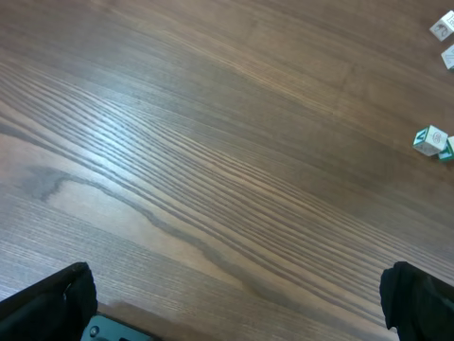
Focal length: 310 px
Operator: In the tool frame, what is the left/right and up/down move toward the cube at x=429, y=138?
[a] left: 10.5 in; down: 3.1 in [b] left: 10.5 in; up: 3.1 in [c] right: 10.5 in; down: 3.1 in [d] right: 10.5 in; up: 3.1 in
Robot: c
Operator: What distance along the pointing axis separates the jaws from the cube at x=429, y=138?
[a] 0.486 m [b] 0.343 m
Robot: b
